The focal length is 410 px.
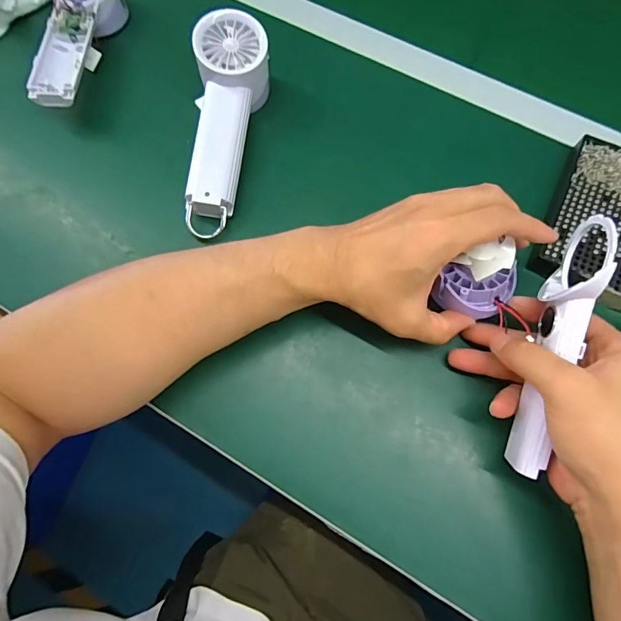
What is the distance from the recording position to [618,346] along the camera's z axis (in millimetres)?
241

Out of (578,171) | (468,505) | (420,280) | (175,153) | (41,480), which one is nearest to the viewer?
(420,280)

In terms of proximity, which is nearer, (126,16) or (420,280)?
(420,280)

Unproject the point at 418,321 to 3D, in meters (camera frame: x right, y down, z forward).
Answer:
(0.075, 0.007, 0.279)

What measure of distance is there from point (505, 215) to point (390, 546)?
23.9 cm

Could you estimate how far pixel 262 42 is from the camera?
1.178 feet

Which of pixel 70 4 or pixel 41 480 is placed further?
pixel 41 480

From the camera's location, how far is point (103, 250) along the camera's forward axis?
372 mm

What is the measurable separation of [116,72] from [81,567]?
3.622 feet

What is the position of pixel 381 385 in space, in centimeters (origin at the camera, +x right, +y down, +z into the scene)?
(5.7, 5.8, 32.2)

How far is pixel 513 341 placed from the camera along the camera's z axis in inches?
10.76

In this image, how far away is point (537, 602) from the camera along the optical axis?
0.890 ft

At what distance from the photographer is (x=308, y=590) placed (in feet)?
1.334

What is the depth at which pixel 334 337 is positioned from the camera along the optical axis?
1.097 feet

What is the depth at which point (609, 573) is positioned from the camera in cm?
22.8

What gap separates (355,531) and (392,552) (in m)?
0.028

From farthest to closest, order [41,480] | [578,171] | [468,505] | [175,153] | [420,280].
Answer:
[41,480]
[175,153]
[578,171]
[468,505]
[420,280]

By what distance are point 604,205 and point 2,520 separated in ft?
1.564

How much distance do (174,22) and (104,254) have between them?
277 millimetres

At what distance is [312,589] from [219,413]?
0.742ft

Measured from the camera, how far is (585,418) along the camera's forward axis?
0.719ft

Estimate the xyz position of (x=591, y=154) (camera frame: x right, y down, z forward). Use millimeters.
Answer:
(251, -139, 354)

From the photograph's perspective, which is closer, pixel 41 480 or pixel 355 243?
pixel 355 243
